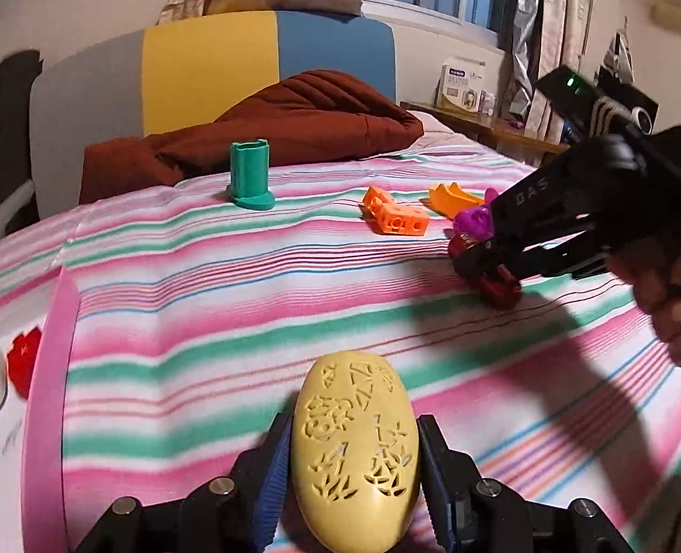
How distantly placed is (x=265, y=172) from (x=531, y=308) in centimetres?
26.0

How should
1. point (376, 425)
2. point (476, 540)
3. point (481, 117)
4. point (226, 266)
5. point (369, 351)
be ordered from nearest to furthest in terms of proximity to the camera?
1. point (476, 540)
2. point (376, 425)
3. point (369, 351)
4. point (226, 266)
5. point (481, 117)

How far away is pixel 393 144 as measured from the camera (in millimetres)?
455

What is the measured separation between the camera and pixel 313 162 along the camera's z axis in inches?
17.35

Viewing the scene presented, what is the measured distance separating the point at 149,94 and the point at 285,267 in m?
0.844

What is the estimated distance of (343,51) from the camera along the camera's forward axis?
86.5 centimetres

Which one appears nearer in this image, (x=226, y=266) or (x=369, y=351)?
(x=369, y=351)

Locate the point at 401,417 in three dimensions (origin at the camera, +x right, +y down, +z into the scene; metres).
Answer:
(0.020, 0.046, 0.102)

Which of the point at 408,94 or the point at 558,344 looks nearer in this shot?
the point at 558,344

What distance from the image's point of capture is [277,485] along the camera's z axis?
3.11 inches

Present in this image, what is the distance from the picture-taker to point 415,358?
16.5 cm

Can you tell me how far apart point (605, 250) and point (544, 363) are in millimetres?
75

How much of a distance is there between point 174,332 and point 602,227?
23.9 cm

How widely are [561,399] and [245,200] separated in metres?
0.298

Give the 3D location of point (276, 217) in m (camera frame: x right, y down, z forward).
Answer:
(-0.057, -0.054, 0.295)

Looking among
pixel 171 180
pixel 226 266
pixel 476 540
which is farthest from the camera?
pixel 171 180

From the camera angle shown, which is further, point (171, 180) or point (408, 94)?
point (408, 94)

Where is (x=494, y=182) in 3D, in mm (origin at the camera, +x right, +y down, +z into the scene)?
(228, -149, 459)

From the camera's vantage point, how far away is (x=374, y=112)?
19.65 inches

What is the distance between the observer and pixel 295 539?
8.9cm

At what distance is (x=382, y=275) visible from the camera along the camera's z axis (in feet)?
0.749

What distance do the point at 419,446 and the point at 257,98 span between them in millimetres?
684

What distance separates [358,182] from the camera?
1.253 feet
